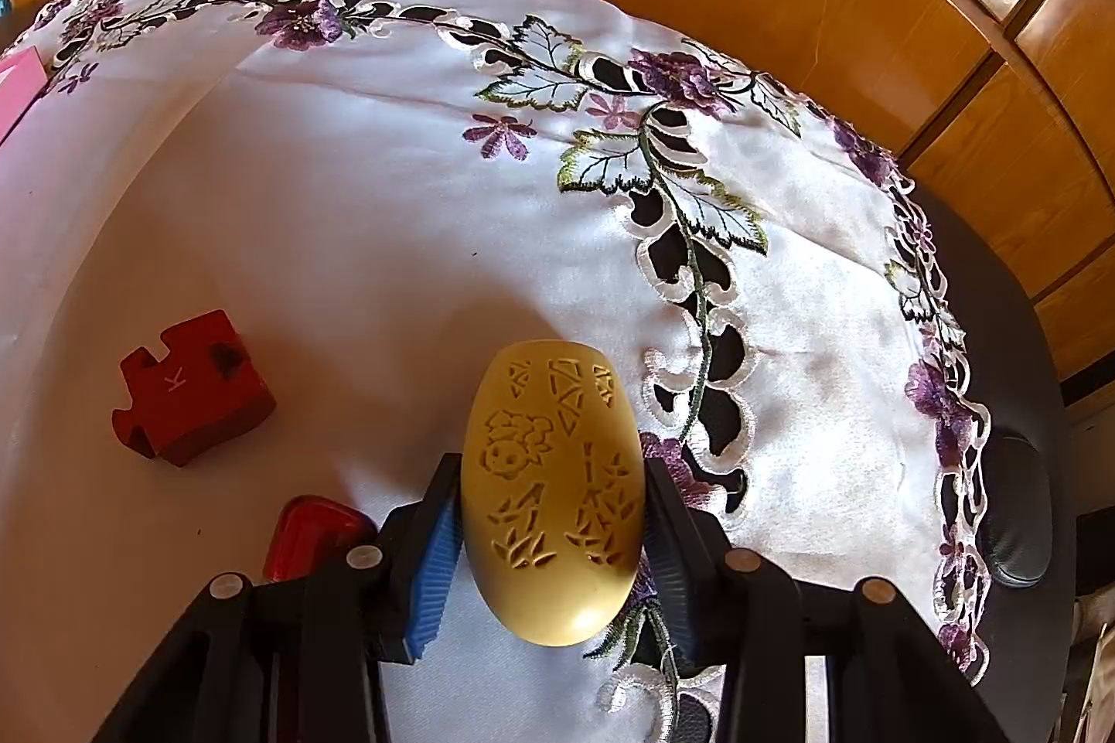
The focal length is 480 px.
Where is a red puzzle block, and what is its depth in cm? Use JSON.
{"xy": [199, 397], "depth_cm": 9.7}
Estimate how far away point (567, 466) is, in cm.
10.1
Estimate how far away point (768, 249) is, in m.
0.190
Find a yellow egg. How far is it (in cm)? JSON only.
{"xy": [552, 473], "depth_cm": 10.0}
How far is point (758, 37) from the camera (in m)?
0.298
